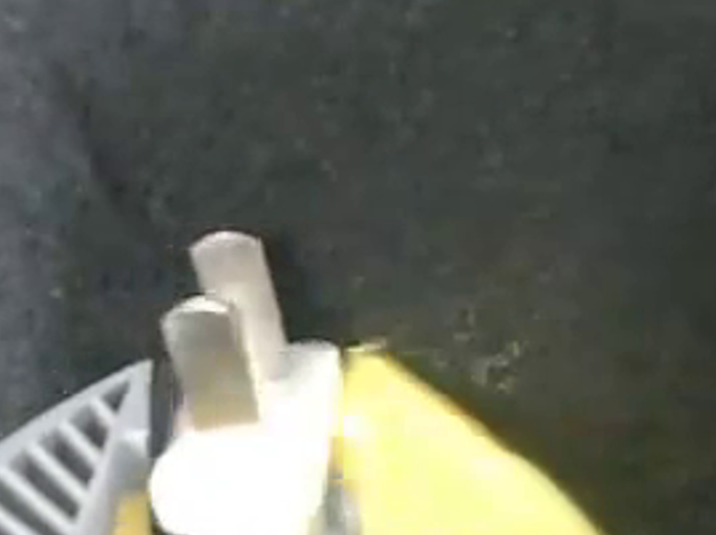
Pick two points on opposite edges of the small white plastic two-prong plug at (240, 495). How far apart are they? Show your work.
True span ≈ 1.7 cm
Edges: (153, 502), (336, 489)
Apparent span = sqrt((336 - 153)^2 + (502 - 489)^2) = 183 px
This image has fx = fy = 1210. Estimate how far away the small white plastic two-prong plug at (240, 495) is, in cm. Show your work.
Depth = focal length * true span / apparent span = 1210 * 1.7 / 183 = 11.2 cm
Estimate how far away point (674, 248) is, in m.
0.118
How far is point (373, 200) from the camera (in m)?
0.116
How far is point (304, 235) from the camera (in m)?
0.118
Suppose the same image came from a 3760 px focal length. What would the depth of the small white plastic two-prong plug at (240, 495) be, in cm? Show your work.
Depth = focal length * true span / apparent span = 3760 * 1.7 / 183 = 34.9 cm
